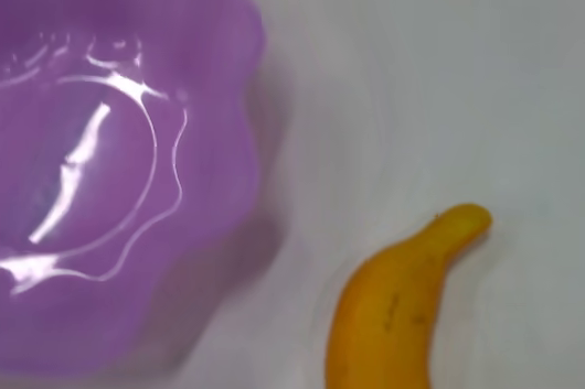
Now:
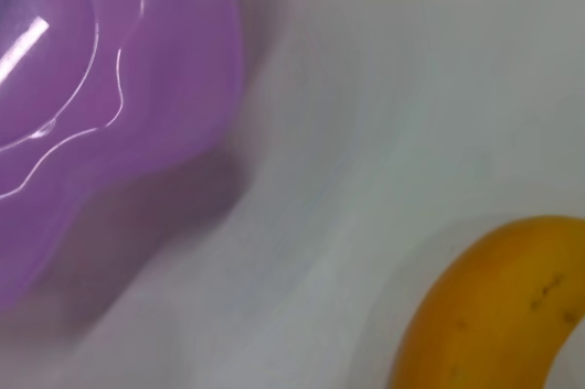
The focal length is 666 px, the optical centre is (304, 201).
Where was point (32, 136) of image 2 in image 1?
[120, 227]
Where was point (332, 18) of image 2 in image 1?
[330, 94]
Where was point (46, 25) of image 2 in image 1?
[117, 142]
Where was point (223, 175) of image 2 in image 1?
[264, 233]
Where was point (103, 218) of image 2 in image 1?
[180, 281]
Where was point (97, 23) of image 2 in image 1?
[154, 133]
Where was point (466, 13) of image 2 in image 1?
[436, 70]
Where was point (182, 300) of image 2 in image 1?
[248, 335]
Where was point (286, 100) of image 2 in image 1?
[304, 166]
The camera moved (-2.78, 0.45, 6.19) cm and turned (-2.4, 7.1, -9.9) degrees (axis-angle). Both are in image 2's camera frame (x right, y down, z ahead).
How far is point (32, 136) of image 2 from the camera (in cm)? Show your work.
In image 1: (120, 227)
Lens distortion: small
Without the rotation = (120, 227) rotated by (2.4, -7.1, 9.9) degrees = (28, 159)
Parallax in y = 159 - 136 = 23 px
Pixels from centre = 159 - 201 = -42 px
Depth = (focal length * move down - pixels from centre * move ahead) / parallax = (666 * 0.45 - (-42) * 6.19) / 23 = (299.7 - (-259.98)) / 23 = 559.68 / 23 = 24.3 cm
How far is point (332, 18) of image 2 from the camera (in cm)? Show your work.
In image 1: (330, 94)
Lens distortion: small
Without the rotation = (330, 94) rotated by (2.4, -7.1, 9.9) degrees = (268, 64)
Parallax in x = 268 - 332 = -64 px
Pixels from centre = 268 - 304 = -36 px
Depth = (focal length * move right - pixels from centre * move ahead) / parallax = (666 * (-2.78) - (-36) * 6.19) / (-64) = (-1851.48 - (-222.84)) / (-64) = -1628.64 / (-64) = 25.4 cm
